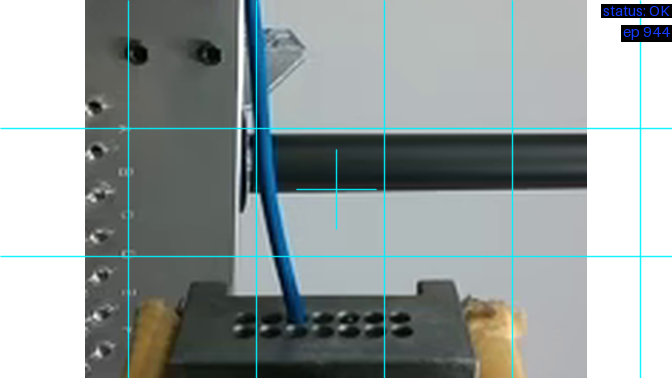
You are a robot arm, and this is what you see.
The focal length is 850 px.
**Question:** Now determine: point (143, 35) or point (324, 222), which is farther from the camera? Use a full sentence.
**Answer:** Comparing point (324, 222) and point (143, 35), the more distant object is point (324, 222).

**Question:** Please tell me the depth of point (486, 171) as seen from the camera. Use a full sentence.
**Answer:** Point (486, 171) sits 0.448 metres from the camera.

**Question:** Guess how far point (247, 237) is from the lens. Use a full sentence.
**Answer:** Point (247, 237) lies at roughly 0.442 metres from the camera.

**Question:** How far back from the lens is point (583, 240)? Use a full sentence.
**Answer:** The estimated depth of point (583, 240) from the camera is 0.483 metres.

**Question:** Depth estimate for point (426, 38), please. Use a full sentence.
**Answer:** The estimated depth of point (426, 38) from the camera is 0.425 metres.

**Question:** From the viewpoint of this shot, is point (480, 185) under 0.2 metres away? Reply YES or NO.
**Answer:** NO.

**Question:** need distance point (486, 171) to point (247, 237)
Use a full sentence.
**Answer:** The actual distance between point (486, 171) and point (247, 237) is close to 0.129 metres.

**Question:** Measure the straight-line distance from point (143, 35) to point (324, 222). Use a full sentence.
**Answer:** Between point (143, 35) and point (324, 222), the distance is 0.141 metres.

